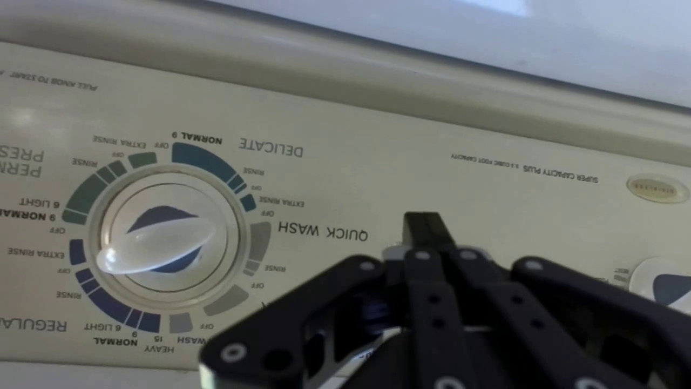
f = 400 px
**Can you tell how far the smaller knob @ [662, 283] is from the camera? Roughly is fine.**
24 centimetres

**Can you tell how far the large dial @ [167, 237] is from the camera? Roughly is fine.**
17 centimetres

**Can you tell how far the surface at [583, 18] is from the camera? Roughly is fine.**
20 centimetres

